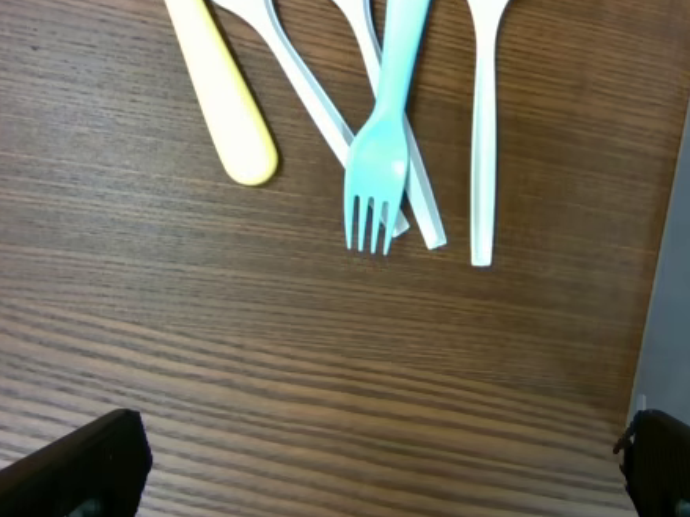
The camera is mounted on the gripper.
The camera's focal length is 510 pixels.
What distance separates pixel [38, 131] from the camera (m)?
0.215 metres
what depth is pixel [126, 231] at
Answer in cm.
21.7 centimetres
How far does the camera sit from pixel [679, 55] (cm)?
21.6 centimetres
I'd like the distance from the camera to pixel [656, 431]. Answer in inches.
3.2 inches
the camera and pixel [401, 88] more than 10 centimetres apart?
yes
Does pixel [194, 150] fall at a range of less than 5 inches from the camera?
no
